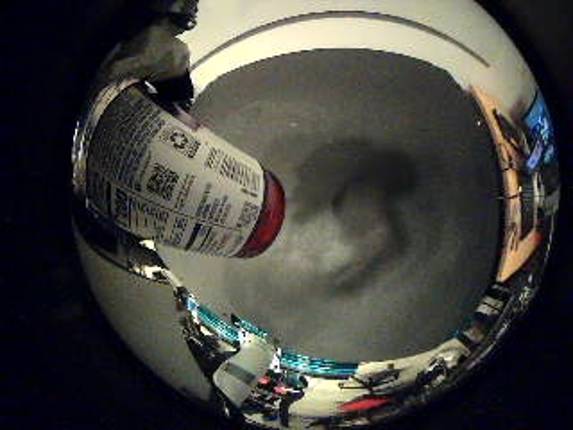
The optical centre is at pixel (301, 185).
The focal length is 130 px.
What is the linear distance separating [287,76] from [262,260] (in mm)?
516

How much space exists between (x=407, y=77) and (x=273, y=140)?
43.5 centimetres

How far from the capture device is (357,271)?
0.605 ft

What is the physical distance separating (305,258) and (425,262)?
208 mm

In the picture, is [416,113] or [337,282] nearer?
[337,282]

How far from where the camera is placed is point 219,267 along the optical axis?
22.8 centimetres

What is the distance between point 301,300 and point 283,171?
24.0 cm

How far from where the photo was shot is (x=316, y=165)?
0.254m

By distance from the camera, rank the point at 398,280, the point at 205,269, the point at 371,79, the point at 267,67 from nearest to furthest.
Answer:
the point at 398,280 → the point at 205,269 → the point at 371,79 → the point at 267,67

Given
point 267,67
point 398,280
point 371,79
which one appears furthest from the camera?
point 267,67

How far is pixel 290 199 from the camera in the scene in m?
0.243

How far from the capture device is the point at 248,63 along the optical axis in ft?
1.637

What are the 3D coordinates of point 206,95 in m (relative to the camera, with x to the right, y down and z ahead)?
(-0.506, -0.409, 0.484)

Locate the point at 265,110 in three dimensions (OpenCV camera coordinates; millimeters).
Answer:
(-124, -191, 335)

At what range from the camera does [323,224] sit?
21.9 cm

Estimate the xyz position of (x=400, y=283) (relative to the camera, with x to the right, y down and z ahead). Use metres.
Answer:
(0.145, 0.170, 0.162)

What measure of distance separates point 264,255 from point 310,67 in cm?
54.3

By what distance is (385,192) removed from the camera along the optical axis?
212 millimetres

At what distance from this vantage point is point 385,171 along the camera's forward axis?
0.733 feet

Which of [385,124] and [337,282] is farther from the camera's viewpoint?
[385,124]

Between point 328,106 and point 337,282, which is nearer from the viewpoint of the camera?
point 337,282

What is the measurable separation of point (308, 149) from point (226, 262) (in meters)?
0.294

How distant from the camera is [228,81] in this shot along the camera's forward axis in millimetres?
473
